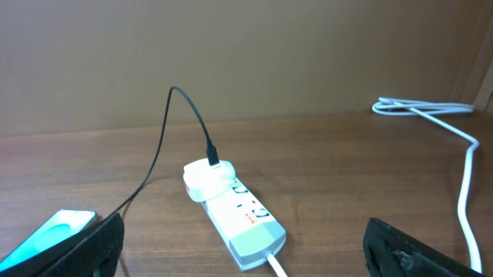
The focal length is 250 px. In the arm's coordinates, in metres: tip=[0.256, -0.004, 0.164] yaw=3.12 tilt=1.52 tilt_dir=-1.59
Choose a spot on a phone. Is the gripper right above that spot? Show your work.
Phone: pixel (65, 223)
Spot straight below the gripper: below the picture
Gap right in the picture: about -0.258 m
Gap up in the picture: about 0.176 m
Picture right, in the arm's axes = (cos(yaw), sin(yaw)) = (cos(3.12), sin(3.12)) = (-1.000, 0.022)
Picture up, in the arm's axes = (-sin(yaw), cos(yaw)) = (-0.022, -1.000)
Move = gap right * picture right + gap up * picture up = -0.258 * (-1.000, 0.022) + 0.176 * (-0.022, -1.000) = (0.254, -0.182) m
Goal = tip + move = (0.256, -0.004) + (0.254, -0.182) = (0.510, -0.186) m
Distance to move = sqrt(0.254^2 + (-0.182)^2) = 0.312 m
Lined up (within 0.02 m)? 0.312 >= 0.02, so no
